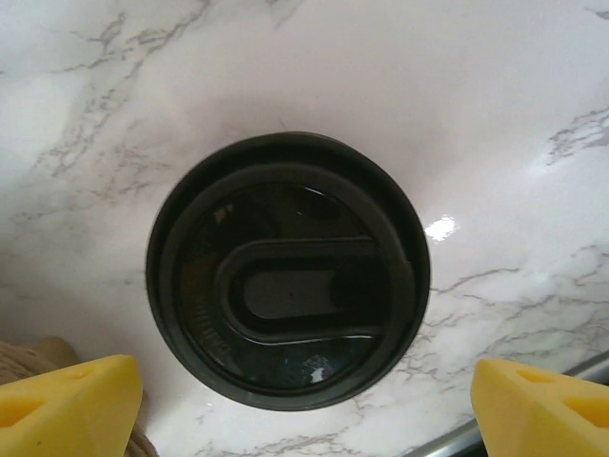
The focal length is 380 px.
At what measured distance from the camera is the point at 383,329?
123 millimetres

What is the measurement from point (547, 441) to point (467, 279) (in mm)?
109

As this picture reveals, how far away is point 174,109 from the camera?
152 mm

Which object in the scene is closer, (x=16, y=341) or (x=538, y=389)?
(x=538, y=389)

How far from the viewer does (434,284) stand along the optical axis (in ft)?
0.56

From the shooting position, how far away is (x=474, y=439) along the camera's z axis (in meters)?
0.19

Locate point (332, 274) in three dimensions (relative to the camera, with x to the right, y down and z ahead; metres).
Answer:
(0.009, 0.014, 0.120)

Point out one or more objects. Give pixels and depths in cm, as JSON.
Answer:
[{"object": "black coffee lid", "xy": [286, 270], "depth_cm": 12.0}, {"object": "carrier", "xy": [29, 357], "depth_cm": 13.0}]

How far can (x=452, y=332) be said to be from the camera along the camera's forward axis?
177 millimetres

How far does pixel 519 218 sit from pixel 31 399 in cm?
17.7

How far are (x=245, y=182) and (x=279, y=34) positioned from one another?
7.1 cm

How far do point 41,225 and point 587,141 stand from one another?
23.7 cm

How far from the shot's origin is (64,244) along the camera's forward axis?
166 millimetres

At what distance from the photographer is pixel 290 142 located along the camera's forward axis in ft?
0.38

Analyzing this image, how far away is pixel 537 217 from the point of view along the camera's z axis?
0.16 meters

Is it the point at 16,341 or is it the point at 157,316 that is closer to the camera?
the point at 157,316

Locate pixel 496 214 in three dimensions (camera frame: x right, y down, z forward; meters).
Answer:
(0.083, -0.007, 0.163)

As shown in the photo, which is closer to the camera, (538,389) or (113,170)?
(538,389)
